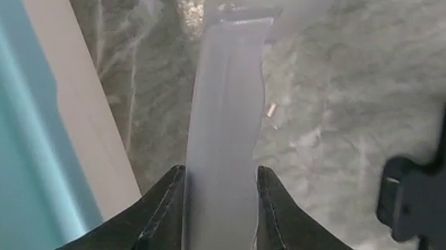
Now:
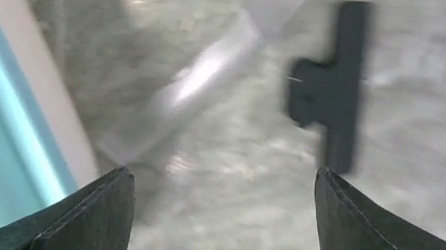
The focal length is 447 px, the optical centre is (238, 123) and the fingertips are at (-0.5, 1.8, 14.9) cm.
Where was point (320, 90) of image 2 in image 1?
[421, 197]
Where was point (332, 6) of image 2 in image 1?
[444, 100]
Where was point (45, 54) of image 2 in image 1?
[111, 132]
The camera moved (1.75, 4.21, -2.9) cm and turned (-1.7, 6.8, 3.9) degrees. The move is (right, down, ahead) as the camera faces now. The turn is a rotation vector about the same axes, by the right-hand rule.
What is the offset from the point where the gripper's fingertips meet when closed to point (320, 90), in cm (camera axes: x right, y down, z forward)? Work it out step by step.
Match in image 1: (421, 197)
Lens distortion: small
Corrected for the turn = (421, 197) rotated by (1.7, -6.8, -3.9) degrees = (365, 170)
Parallax in y = 170 - 90 = 80 px
Pixels from centre = 170 - 123 = 47 px
Depth = (focal length · move down - pixels from centre · move ahead) / parallax = (447 · 4.21 - 47 · (-2.9)) / 80 = (1881.87 - (-136.3)) / 80 = 2018.17 / 80 = 25.2 cm
Right of the camera = (x - centre x) · depth / focal length = (320 - 238) · 25.2 / 447 = 4.6 cm
Down from the camera = (y - centre y) · depth / focal length = (90 - 123) · 25.2 / 447 = -1.9 cm
From the fingertips = (right, down, depth) - fingertips = (4.6, -1.9, 25.2) - (-0.5, 1.8, 14.9) = (5.1, -3.7, 10.3) cm
Between the fingers? no
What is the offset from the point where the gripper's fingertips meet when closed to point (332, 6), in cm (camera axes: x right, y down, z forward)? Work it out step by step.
Match in image 1: (444, 100)
Lens distortion: small
Corrected for the turn = (444, 100) rotated by (1.7, -6.8, -3.9) degrees = (381, 76)
Parallax in y = 76 - 6 = 70 px
Pixels from centre = 76 - 123 = -47 px
Depth = (focal length · move down - pixels from centre · move ahead) / parallax = (447 · 4.21 - (-47) · (-2.9)) / 70 = (1881.87 - 136.3) / 70 = 1745.57 / 70 = 24.9 cm
Right of the camera = (x - centre x) · depth / focal length = (332 - 238) · 24.9 / 447 = 5.2 cm
Down from the camera = (y - centre y) · depth / focal length = (6 - 123) · 24.9 / 447 = -6.5 cm
From the fingertips = (right, down, depth) - fingertips = (5.2, -6.5, 24.9) - (-0.5, 1.8, 14.9) = (5.7, -8.3, 10.0) cm
Between the fingers? no
